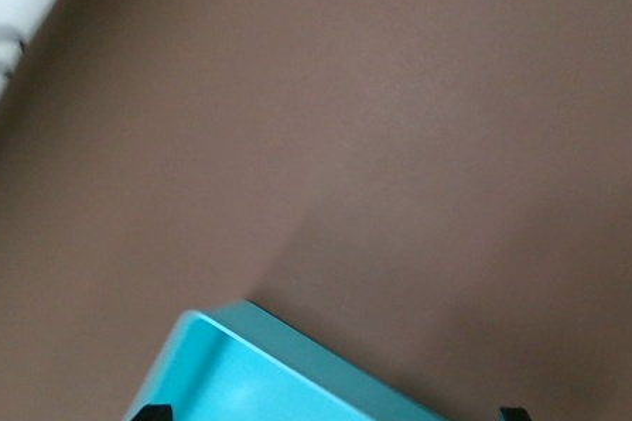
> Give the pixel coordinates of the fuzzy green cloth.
Fuzzy green cloth not found
